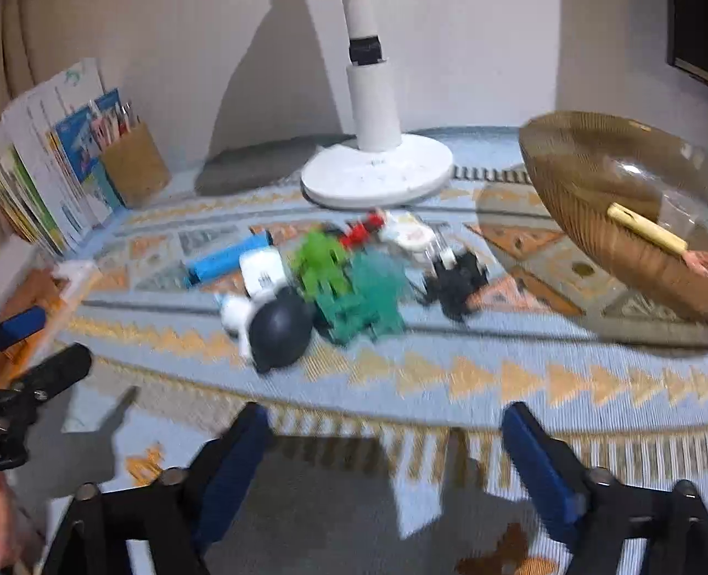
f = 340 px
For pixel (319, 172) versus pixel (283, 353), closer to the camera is pixel (283, 353).
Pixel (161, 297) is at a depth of 27 centimetres.
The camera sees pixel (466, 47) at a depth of 30 centimetres.
